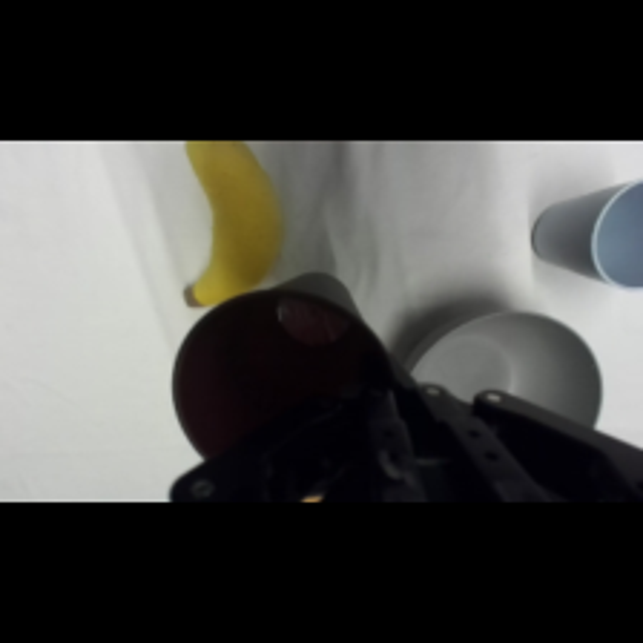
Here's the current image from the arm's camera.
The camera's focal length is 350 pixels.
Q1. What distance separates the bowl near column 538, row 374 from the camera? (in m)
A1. 0.34 m

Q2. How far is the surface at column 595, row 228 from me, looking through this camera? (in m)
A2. 0.25 m

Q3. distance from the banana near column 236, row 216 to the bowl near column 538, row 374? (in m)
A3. 0.31 m

